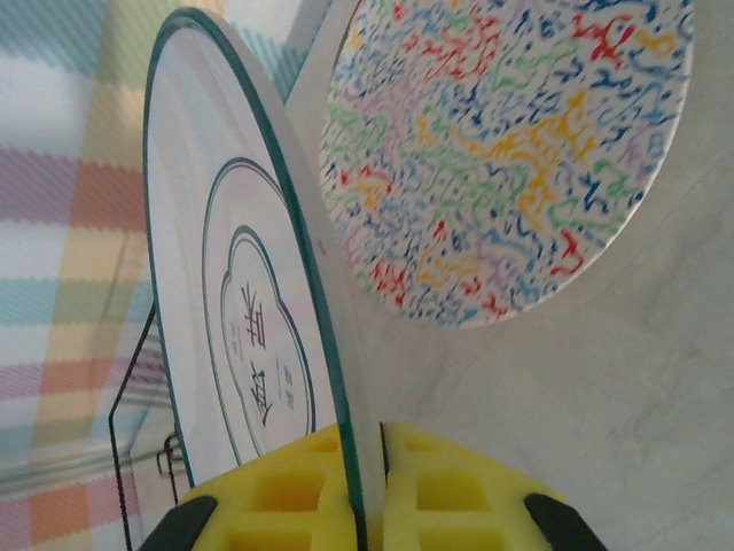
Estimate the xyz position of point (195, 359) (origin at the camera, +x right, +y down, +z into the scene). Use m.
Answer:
(-0.079, 0.040, 0.215)

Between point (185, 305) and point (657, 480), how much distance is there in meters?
0.23

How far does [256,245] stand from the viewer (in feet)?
0.46

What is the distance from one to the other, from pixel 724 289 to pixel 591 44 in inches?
5.01

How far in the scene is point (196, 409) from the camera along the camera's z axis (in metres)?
0.22

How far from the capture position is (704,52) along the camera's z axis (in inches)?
7.64

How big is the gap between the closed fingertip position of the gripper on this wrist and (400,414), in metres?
0.24

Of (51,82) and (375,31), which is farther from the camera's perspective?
(51,82)

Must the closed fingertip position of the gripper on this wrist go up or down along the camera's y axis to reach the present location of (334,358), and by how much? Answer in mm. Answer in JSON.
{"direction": "up", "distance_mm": 24}

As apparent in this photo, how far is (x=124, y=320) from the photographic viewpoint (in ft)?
2.09

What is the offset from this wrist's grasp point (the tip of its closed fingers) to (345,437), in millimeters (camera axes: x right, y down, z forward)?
(-4, -12, -29)

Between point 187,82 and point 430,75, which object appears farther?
point 430,75

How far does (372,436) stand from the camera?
65 mm

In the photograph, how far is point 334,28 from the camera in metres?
0.40

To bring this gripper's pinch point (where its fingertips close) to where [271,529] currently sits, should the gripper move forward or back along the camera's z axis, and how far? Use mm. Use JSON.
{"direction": "back", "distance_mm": 35}

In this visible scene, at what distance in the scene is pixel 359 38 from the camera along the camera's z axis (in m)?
0.34

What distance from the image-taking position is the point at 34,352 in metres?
0.61

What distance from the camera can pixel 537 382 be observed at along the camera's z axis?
0.25m

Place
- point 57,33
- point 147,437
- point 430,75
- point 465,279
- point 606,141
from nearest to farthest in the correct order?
point 606,141
point 465,279
point 430,75
point 57,33
point 147,437

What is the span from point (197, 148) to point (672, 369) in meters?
0.22

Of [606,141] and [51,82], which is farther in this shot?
[51,82]

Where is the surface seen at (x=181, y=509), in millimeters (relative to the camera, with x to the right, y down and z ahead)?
(-24, 31, 60)

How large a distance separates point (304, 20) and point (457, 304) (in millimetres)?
327

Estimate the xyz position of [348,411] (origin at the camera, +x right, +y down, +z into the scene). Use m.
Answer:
(-0.002, 0.019, 0.063)

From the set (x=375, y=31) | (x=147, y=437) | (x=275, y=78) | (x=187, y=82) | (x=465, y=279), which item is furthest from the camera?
(x=147, y=437)

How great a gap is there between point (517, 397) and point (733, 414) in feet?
0.32
